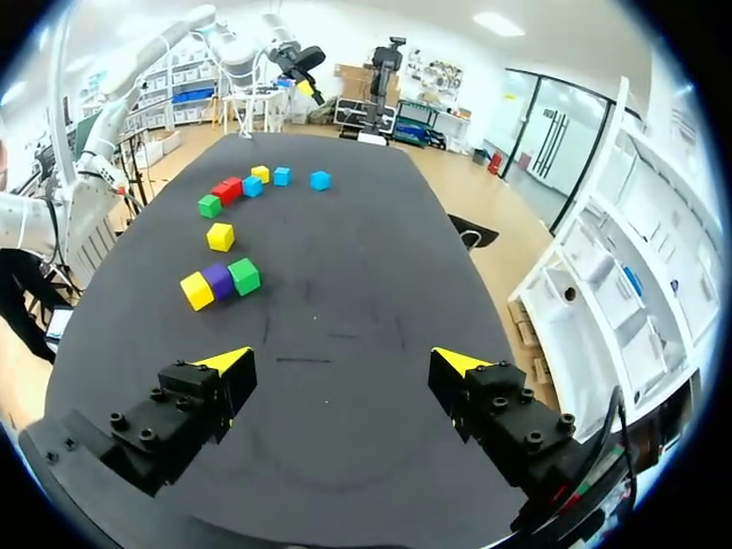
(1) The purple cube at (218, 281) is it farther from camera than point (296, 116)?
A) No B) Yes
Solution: A
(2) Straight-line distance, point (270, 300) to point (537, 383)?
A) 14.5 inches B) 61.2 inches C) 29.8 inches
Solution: B
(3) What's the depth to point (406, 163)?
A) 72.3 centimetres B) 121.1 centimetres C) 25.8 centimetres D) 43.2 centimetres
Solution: A
